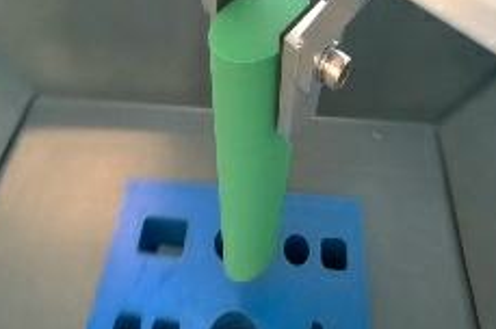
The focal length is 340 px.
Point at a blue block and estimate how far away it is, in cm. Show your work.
Position in the image: (109, 284)
Endpoints: (94, 309), (367, 309)
Apparent span = 367 − 94 = 273 px
Physical span ≈ 22.8 cm
Depth = focal length × physical span / apparent span = 340 × 22.8 / 273 = 28.4 cm
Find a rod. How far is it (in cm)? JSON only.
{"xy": [252, 143], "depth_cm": 14.1}
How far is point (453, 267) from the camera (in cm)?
33.9
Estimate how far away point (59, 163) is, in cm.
42.0
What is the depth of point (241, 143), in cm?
14.2
